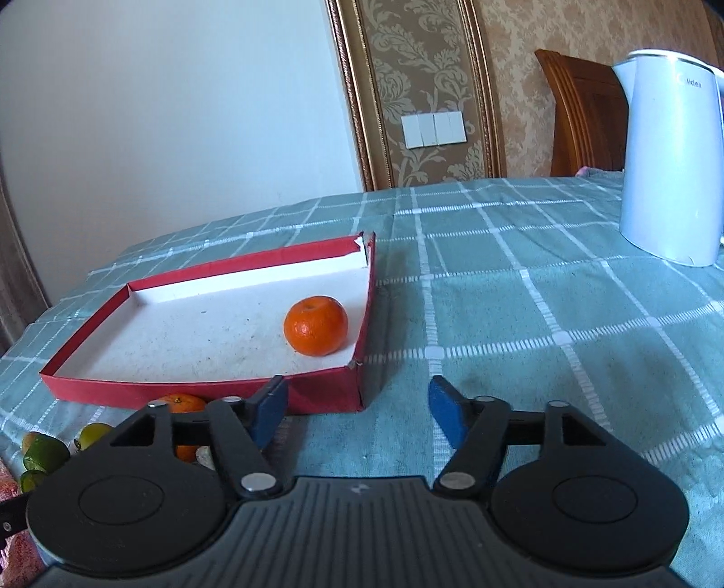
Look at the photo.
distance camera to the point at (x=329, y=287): 313 millimetres
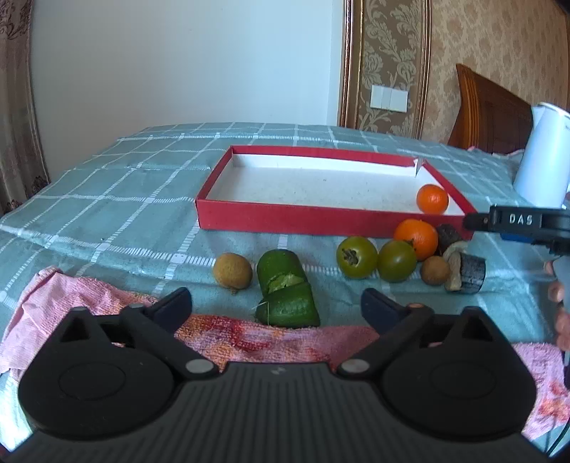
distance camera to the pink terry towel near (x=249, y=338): 142 millimetres
